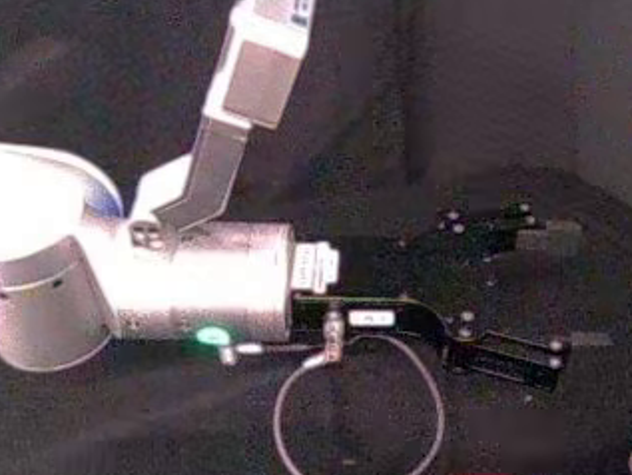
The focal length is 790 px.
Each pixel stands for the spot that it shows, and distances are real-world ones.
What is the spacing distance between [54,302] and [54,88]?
446 millimetres

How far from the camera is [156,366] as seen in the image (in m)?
0.535

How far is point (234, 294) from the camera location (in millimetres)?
362

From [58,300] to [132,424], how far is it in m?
0.144

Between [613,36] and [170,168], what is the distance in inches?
23.50

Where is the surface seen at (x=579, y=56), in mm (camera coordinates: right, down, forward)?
(274, -189, 791)

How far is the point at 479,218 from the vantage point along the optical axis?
16.15 inches

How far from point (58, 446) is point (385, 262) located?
22.7 cm

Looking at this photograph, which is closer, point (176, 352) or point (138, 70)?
point (176, 352)

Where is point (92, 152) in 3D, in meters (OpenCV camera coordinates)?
(-0.210, -0.081, 0.790)

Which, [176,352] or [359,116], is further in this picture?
[359,116]

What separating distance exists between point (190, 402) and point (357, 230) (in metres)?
0.302

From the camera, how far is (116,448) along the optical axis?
46.3cm

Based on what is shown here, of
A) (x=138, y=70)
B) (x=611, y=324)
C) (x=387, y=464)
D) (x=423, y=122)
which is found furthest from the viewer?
(x=423, y=122)

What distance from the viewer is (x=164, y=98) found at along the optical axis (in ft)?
2.525

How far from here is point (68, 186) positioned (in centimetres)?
37.7

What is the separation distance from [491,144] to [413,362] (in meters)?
0.392

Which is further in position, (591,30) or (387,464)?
(591,30)

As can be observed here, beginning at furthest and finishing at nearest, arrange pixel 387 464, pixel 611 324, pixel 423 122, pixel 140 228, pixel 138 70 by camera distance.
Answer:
pixel 423 122, pixel 138 70, pixel 611 324, pixel 387 464, pixel 140 228

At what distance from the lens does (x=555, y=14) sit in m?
0.771

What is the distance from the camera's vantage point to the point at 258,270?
0.363 meters

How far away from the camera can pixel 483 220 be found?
1.340ft

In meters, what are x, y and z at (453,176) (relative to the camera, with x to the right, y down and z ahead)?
(0.150, -0.066, 0.844)
